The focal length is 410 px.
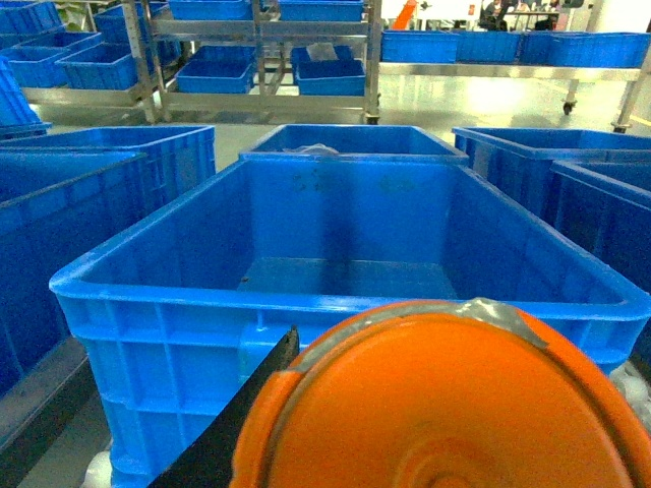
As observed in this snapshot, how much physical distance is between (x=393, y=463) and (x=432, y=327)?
2.8 centimetres

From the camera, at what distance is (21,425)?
0.308 m

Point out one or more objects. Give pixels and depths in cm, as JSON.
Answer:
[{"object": "orange cap", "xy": [448, 408], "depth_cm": 7.8}]

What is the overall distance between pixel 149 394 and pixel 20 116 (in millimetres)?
1045

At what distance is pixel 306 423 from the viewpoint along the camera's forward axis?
0.248 feet

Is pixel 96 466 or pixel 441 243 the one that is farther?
pixel 441 243

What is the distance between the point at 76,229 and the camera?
0.456 m

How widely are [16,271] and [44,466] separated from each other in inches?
6.60

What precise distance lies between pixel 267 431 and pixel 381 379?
24mm

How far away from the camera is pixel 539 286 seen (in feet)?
0.998

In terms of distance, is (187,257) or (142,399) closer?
(142,399)

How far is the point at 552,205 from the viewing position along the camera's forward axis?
0.601 metres

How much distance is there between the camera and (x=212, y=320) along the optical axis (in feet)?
0.688

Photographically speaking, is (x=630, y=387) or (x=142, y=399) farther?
(x=630, y=387)

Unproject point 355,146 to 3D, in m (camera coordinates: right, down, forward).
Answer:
(0.055, -0.265, 1.021)

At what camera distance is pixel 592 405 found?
0.074 meters

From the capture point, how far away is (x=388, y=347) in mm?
85

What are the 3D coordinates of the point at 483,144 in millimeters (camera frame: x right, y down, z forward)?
(302, -217, 819)
